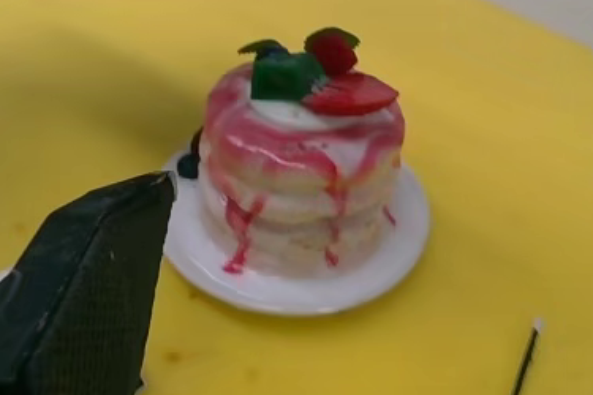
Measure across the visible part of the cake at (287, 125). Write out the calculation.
Actual size ~ 9.2 cm
Edge pixels: (272, 42), (315, 275)
Size in the image = sqrt((315 - 272)**2 + (275 - 42)**2) = 237 px
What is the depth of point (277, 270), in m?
0.24
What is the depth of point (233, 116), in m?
0.22
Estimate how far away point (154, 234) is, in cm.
9.3
